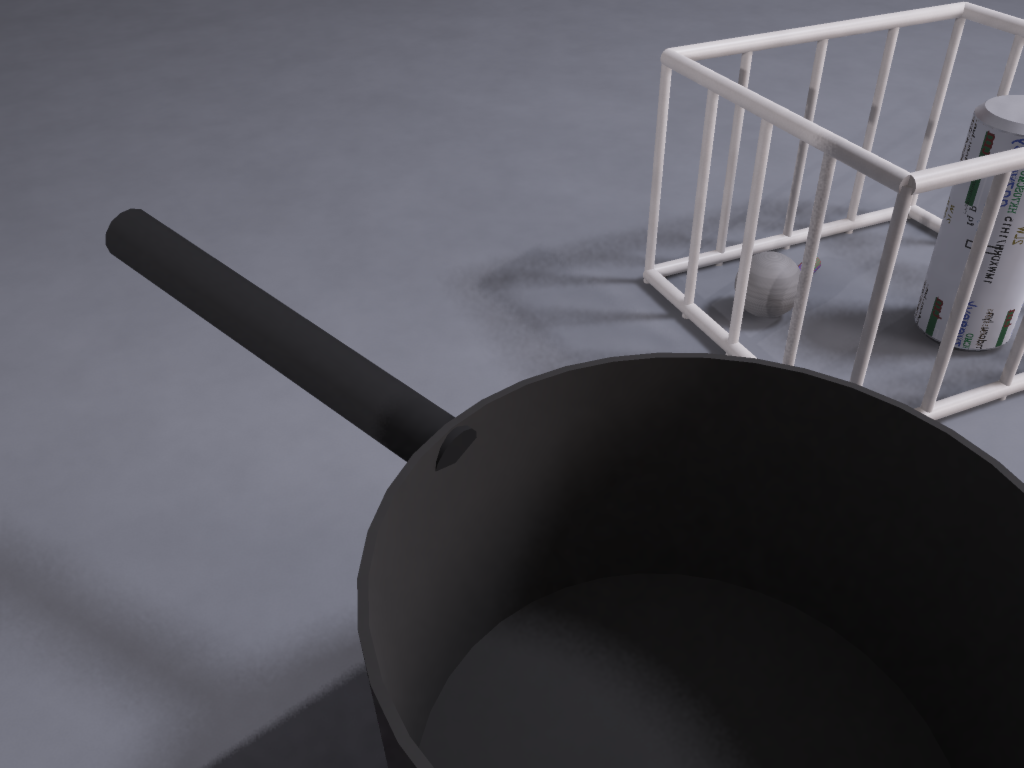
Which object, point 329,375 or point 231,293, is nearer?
point 329,375

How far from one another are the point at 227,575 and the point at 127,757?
87 millimetres

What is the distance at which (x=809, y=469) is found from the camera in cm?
34.0

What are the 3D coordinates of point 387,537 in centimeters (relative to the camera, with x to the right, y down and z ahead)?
(-3.7, 4.5, 27.2)

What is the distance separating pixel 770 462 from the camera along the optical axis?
0.347m

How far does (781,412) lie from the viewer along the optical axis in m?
0.333

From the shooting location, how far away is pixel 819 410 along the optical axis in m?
0.325

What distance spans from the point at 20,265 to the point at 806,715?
0.568 m

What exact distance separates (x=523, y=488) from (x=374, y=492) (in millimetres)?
122

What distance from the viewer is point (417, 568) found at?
0.995 ft

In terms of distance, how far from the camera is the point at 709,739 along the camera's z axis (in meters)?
0.331

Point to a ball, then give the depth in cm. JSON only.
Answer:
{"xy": [771, 285], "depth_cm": 53.5}

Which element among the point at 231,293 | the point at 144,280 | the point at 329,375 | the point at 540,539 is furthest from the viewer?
the point at 144,280

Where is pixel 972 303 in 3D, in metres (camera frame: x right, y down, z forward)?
(0.255, -0.045, 0.508)

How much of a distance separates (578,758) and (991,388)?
1.010 ft

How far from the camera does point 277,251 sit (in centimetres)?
63.8

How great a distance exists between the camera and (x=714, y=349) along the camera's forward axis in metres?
0.535

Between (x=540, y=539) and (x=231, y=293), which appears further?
(x=540, y=539)
